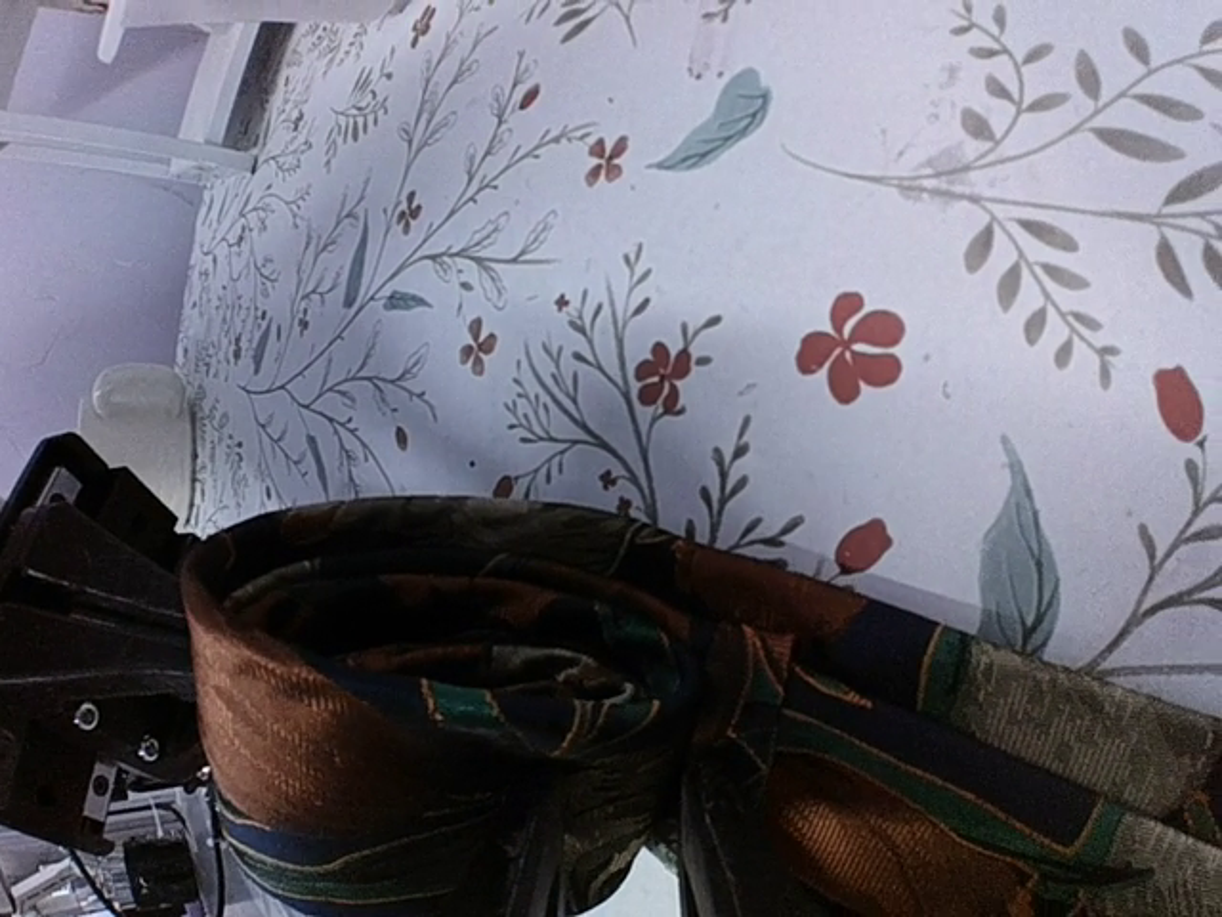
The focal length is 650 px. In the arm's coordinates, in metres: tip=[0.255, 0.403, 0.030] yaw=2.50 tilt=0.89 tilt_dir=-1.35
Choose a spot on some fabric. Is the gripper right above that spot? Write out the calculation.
Fabric: at (468, 702)
Where the gripper would land: (623, 787)
Offset right in the image ≈ 0.002 m
Offset up in the image ≈ 0.022 m
Image right, in the arm's axes = (cos(yaw), sin(yaw)) = (cos(2.50), sin(2.50)) = (-0.801, 0.598)
Image up, in the arm's axes = (-sin(yaw), cos(yaw)) = (-0.598, -0.801)
Move = offset right × image right + offset up × image up = 0.002 × (-0.801, 0.598) + 0.022 × (-0.598, -0.801) = (-0.015, -0.016) m
New position = tip + move = (0.255, 0.403) + (-0.015, -0.016) = (0.240, 0.387) m
Distance to move = √((-0.015)² + (-0.016)²) = 0.022 m
Lined up (within 0.02 m)? 0.022 ≥ 0.02, so no
